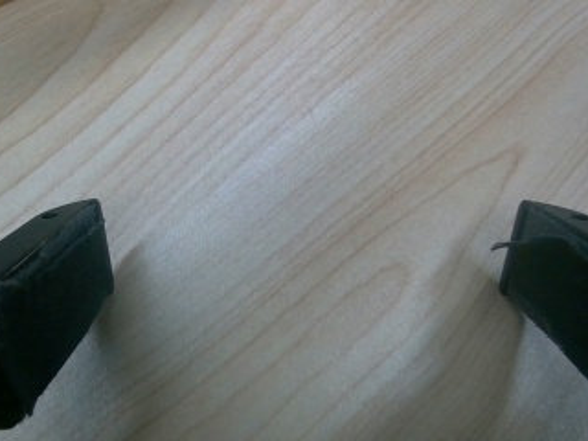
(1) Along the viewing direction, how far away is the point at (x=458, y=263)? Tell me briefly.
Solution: Close to 10.0 centimetres.
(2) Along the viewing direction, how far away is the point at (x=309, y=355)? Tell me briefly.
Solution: Close to 9.0 centimetres.
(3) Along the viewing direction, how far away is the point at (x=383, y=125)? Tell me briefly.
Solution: Close to 11.4 centimetres.
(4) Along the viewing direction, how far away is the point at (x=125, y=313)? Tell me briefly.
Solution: Close to 9.1 centimetres.
